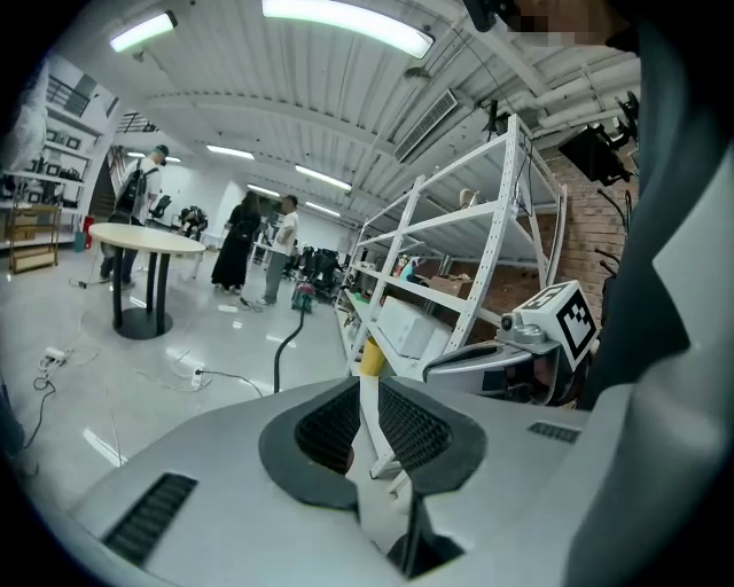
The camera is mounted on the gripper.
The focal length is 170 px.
Query: Nearer to camera: the point at (315,151), or the point at (382,151)? Reply in plain English.
Result: Looking at the point at (315,151) and the point at (382,151), what sits nearer the lens is the point at (382,151).
Query: the vacuum cleaner further than 5.5ft from cam
Not visible? Then just say "null".
Result: Yes
Query: Which is farther away in this picture, the point at (283,338) or the point at (444,227)? Reply in plain English.
Result: Out of the point at (283,338) and the point at (444,227), the one further from the camera is the point at (283,338).
